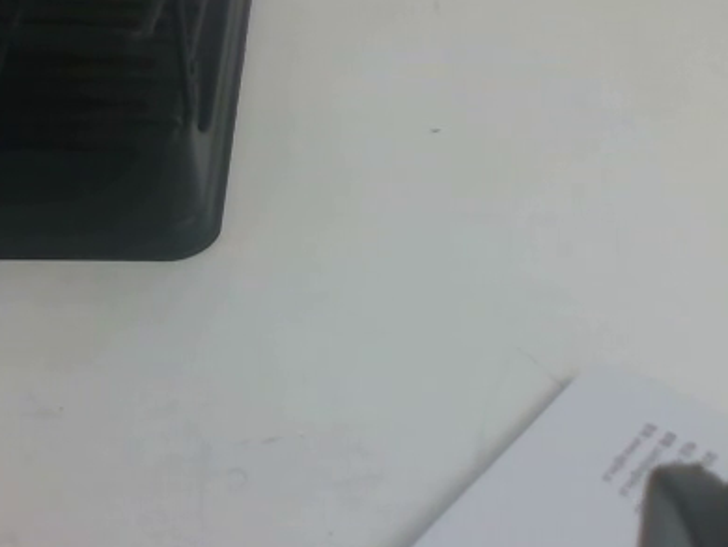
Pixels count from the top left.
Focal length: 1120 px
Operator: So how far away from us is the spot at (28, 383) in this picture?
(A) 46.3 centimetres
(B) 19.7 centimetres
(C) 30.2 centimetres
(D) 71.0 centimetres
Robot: C
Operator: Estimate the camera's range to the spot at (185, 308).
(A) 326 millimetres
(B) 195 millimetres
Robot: A
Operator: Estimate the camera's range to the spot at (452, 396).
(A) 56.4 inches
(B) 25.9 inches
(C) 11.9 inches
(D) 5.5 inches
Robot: C
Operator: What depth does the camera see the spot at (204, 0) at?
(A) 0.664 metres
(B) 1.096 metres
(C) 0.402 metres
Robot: C
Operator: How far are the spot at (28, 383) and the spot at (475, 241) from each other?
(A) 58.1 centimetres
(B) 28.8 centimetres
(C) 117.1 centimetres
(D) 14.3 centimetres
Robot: D
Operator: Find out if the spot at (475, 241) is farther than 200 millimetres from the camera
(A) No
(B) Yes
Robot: B
